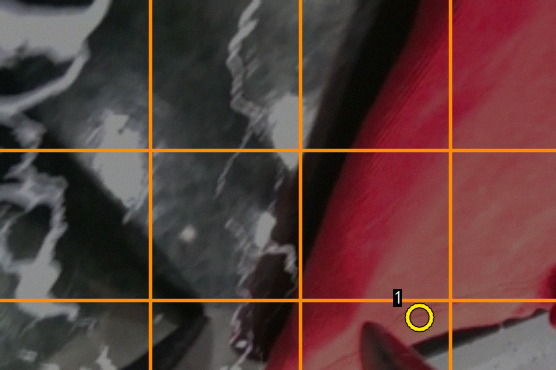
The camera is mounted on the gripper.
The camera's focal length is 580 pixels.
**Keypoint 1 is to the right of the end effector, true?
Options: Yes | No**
Yes

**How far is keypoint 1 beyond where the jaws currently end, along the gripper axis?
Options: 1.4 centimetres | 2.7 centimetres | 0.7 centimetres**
2.7 centimetres

